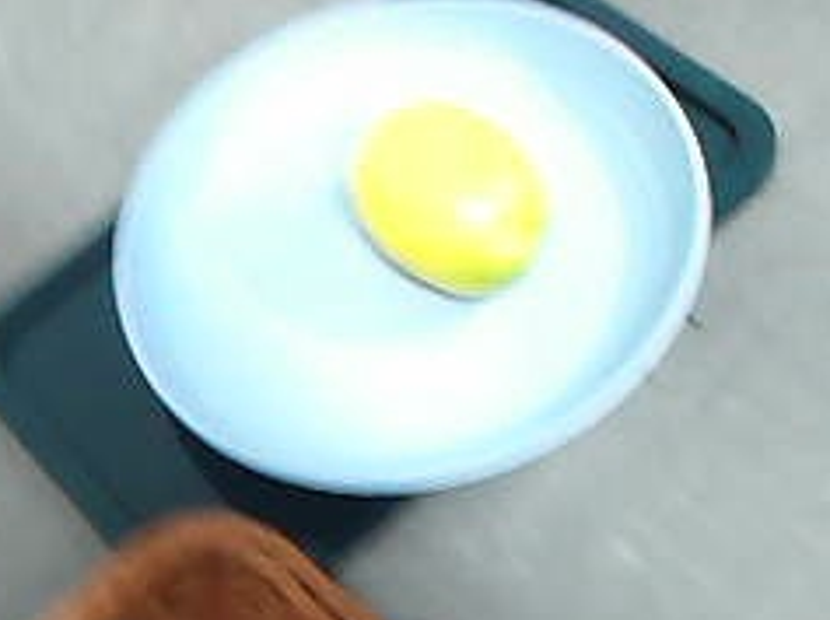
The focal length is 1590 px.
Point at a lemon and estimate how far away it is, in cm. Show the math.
Position in the image: (453, 204)
Edges: (359, 151), (540, 242)
Size in the image = √((540 − 359)² + (242 − 151)²) = 203 px
Real size ≈ 6.8 cm
Depth = focal length × real size / size in the image = 1590 × 6.8 / 203 = 53.3 cm
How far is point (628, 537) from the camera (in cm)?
49.6
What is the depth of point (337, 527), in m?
0.519
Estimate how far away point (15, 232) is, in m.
0.615
